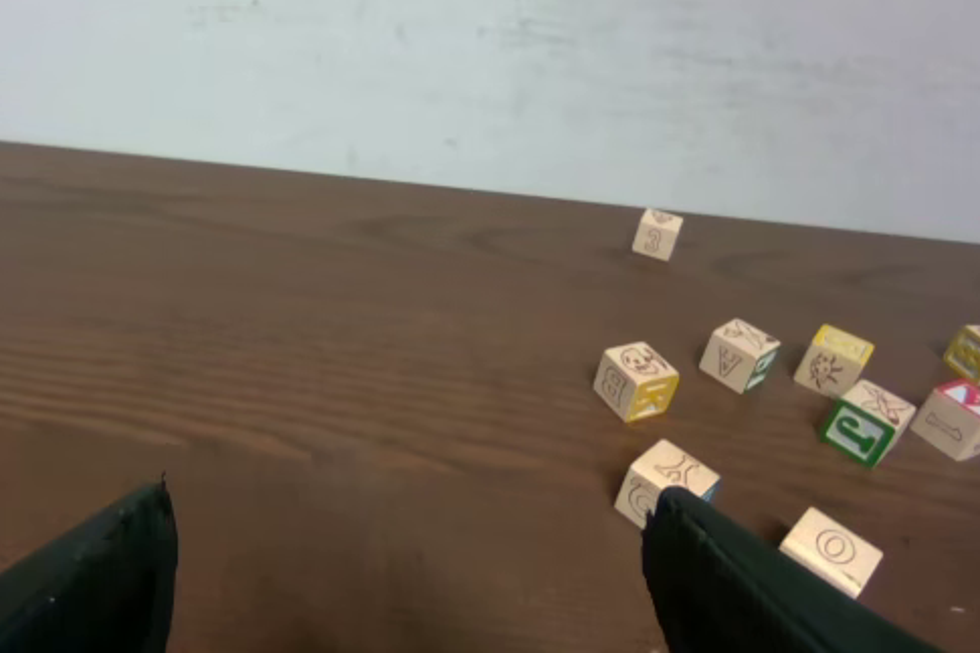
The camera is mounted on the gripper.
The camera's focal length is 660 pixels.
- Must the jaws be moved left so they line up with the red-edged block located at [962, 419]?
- no
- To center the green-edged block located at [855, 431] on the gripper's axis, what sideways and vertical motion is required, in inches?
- The alignment correction needed for the green-edged block located at [855, 431] in gripper coordinates is 9.4 inches right and 5.9 inches down.
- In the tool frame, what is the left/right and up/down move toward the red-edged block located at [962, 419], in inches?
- To center the red-edged block located at [962, 419] on the tool axis, the gripper moves 11.9 inches right and 5.8 inches down.
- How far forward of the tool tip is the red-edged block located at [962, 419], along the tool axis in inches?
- The red-edged block located at [962, 419] is 8.6 inches ahead.
